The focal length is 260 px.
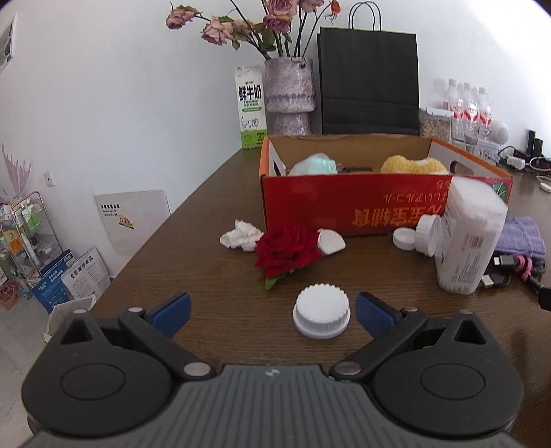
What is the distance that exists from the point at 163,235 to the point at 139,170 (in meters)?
0.74

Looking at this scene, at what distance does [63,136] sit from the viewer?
84.2 centimetres

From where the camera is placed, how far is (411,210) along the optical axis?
242 mm

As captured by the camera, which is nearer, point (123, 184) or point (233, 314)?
point (233, 314)

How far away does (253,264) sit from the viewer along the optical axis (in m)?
0.24

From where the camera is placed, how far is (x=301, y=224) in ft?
0.82

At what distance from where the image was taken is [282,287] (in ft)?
0.69

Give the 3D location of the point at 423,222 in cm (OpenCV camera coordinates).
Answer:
(14.1, -0.8, 21.4)

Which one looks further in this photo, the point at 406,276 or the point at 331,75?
the point at 331,75

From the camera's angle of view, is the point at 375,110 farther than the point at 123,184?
No

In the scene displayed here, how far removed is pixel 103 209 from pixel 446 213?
4.107ft

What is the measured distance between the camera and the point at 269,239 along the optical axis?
218 mm

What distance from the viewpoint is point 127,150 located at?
0.84m

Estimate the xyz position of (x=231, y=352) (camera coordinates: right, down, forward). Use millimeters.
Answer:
(-28, 81, 157)

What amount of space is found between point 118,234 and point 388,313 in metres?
1.24

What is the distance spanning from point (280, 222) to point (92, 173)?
1.08m

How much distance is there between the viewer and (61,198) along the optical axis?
40.53 inches

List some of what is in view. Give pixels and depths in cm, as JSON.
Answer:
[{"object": "milk carton", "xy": [250, 107], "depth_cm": 62.2}, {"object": "white cap", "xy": [322, 315], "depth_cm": 16.0}, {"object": "yellow plush toy", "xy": [412, 165], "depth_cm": 30.9}, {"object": "white plastic box", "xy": [468, 238], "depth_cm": 14.4}, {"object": "black paper bag", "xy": [368, 81], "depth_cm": 53.1}, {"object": "red cardboard box", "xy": [379, 203], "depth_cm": 23.9}]
